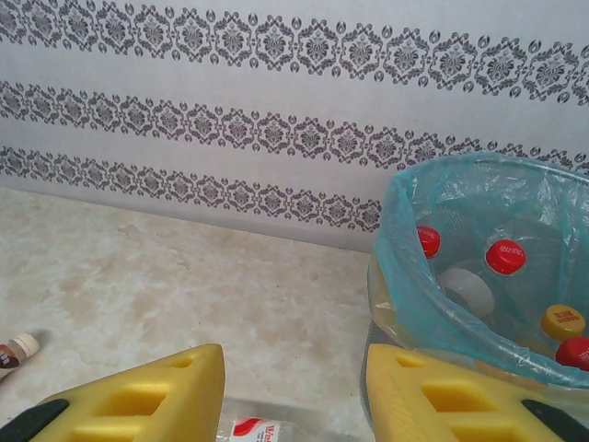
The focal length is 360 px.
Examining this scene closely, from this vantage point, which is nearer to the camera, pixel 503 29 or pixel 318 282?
pixel 503 29

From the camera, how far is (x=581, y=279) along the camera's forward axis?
379 millimetres

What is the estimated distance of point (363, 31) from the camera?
18.41 inches

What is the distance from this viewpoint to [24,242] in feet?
2.15

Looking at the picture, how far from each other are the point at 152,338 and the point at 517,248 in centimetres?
47.1

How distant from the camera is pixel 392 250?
28.3 cm

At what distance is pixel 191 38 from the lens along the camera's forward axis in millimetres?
515

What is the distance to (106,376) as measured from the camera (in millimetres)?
471

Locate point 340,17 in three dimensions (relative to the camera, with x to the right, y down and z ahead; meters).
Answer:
(0.060, -0.266, 0.463)

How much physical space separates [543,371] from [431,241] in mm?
163

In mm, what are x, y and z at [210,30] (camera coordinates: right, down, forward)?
(-118, -272, 504)

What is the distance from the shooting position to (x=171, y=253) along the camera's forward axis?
2.126ft

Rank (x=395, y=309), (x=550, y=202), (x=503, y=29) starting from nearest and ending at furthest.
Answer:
(x=395, y=309), (x=550, y=202), (x=503, y=29)

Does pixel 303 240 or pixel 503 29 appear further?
pixel 303 240

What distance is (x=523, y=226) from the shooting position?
0.40 metres

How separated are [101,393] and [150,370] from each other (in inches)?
0.41

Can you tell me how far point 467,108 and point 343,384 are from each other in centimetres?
41.3

